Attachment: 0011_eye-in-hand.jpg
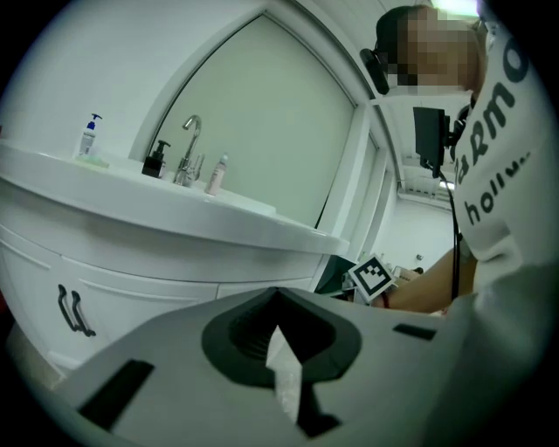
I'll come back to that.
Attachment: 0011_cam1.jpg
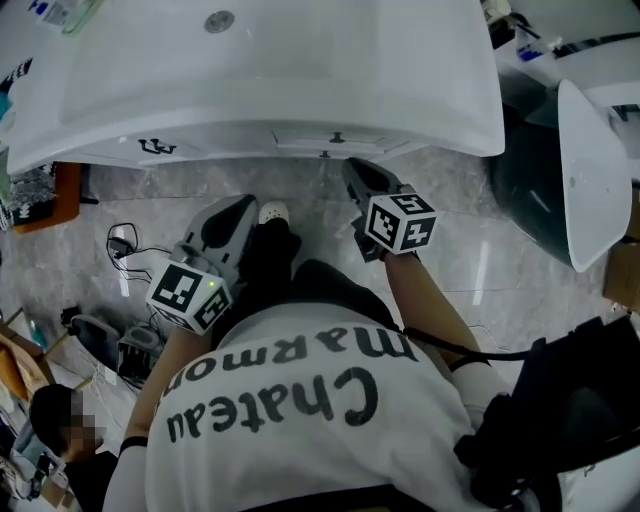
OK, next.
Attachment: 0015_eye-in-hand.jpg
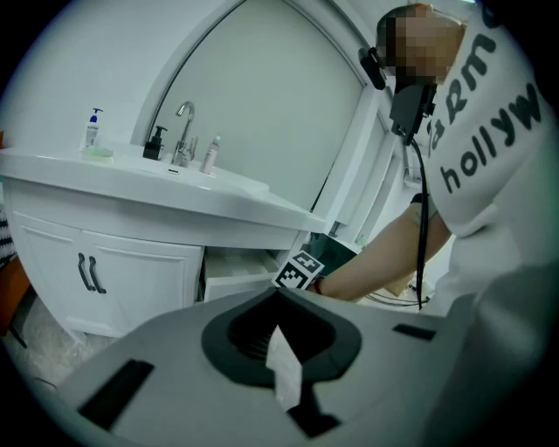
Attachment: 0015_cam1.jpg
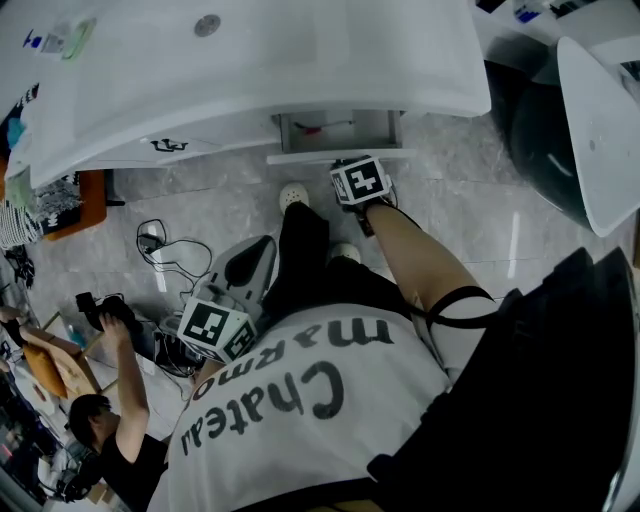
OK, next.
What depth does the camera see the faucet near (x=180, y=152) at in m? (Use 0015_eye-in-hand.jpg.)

0.434

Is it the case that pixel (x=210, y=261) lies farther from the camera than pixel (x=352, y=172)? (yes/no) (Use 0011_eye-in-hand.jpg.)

No.

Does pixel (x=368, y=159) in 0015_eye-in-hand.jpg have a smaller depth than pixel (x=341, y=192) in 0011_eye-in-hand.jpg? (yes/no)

No.

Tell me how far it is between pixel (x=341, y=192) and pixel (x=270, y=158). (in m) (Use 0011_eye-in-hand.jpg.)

0.848

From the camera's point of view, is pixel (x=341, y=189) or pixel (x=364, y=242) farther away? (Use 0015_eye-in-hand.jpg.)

pixel (x=364, y=242)

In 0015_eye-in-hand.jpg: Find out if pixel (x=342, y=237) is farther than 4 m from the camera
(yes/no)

No.

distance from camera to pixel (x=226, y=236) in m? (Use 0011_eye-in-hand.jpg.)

0.164

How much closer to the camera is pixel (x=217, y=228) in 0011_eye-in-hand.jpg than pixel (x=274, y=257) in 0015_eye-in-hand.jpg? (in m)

0.355

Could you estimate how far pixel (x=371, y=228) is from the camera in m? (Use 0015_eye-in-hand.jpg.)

2.410

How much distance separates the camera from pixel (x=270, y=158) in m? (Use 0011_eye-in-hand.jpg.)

0.897

